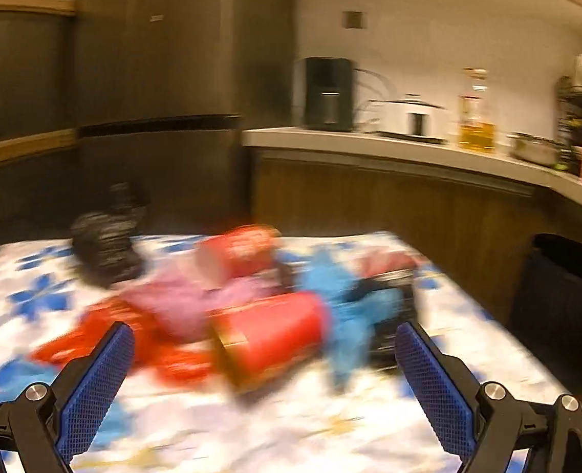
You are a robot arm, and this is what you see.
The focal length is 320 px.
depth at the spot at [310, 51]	51 in
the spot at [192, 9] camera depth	28 in
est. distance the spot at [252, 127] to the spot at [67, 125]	32 in
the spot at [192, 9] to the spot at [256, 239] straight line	32 in
